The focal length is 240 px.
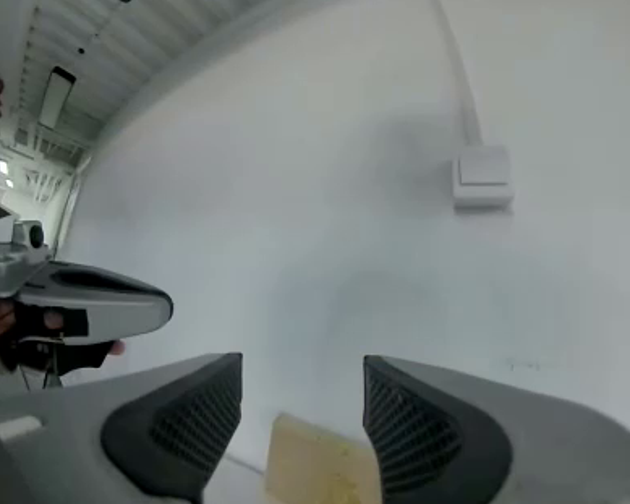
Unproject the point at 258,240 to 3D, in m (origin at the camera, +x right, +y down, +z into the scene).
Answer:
(-0.126, -0.025, 0.535)

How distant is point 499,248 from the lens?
12.36 inches

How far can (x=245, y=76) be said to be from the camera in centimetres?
72.1

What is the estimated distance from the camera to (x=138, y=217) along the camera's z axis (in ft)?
2.931

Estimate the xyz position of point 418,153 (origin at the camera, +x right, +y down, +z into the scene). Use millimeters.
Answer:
(185, -173, 396)

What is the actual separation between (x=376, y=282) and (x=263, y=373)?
0.961ft

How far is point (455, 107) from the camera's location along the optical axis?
1.220ft

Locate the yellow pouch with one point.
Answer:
(323, 475)

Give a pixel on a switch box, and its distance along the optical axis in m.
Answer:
(481, 177), 0.304 m

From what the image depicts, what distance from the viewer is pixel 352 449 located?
32.9 centimetres

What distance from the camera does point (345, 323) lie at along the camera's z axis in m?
0.408

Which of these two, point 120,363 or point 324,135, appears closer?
point 324,135

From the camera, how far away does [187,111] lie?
890 mm

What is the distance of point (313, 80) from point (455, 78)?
35.1cm

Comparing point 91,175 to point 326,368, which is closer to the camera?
point 326,368

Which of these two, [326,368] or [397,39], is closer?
[326,368]

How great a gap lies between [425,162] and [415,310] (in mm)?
247

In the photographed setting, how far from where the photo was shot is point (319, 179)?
0.485 metres

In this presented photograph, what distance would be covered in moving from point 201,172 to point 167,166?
0.283 m
